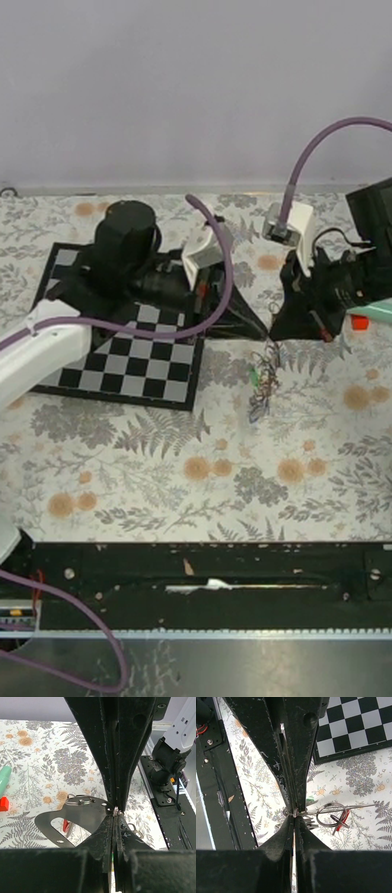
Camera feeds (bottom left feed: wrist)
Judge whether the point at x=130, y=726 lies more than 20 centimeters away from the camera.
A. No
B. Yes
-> A.
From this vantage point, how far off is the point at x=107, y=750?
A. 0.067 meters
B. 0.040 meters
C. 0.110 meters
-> C.
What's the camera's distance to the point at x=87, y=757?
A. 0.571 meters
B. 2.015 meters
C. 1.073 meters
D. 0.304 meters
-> A.
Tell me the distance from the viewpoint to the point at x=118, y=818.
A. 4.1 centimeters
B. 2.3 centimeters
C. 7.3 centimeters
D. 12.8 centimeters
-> D.
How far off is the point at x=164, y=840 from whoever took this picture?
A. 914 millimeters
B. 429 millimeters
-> B.
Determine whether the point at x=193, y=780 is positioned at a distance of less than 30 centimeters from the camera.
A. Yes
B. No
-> B.
